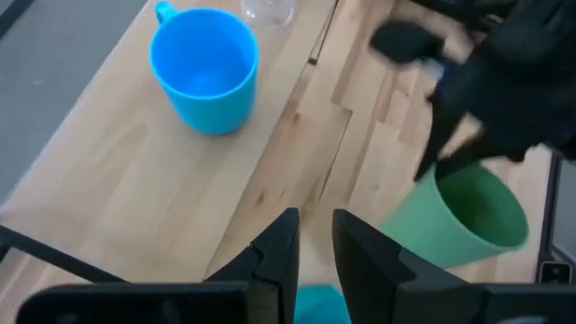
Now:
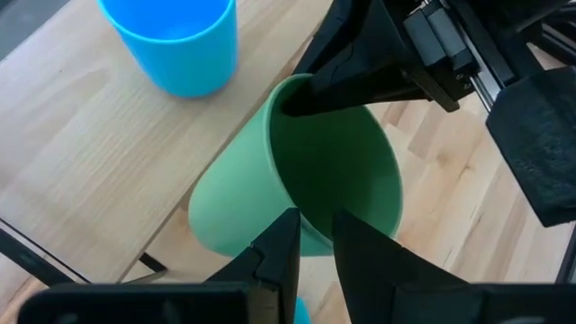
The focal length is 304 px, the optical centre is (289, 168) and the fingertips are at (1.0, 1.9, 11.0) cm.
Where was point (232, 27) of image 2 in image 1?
[254, 80]
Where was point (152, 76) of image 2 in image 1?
[188, 121]
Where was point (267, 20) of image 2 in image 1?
[271, 52]
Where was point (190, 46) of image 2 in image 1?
[223, 100]
